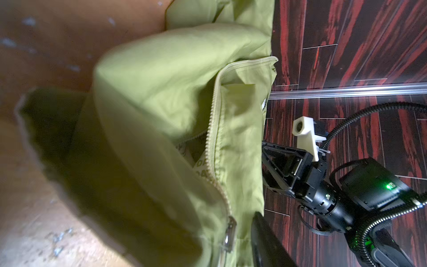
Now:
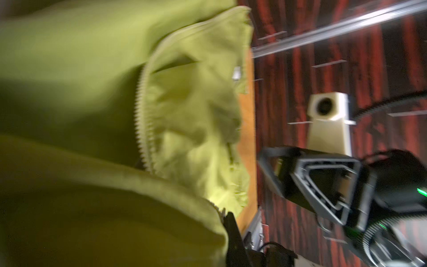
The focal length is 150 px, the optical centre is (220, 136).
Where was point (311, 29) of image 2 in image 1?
[320, 88]
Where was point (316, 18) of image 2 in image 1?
[324, 80]
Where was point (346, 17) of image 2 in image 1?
[349, 85]
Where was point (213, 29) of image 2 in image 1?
[256, 67]
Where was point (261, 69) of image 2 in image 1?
[274, 109]
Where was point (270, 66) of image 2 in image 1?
[282, 109]
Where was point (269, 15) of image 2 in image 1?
[288, 69]
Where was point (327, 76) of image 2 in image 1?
[331, 126]
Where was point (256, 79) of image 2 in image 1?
[267, 118]
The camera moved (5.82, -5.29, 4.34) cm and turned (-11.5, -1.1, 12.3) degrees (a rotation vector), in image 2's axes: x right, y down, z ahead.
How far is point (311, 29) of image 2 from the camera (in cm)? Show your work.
Same point in image 1: (320, 88)
Lens distortion: small, but non-square pixels can throw off triangulation
Depth by eye ≈ 64.3 cm
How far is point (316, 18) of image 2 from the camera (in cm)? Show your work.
Same point in image 1: (324, 80)
Lens distortion: small, but non-square pixels can throw off triangulation
Depth by eye ≈ 58.4 cm
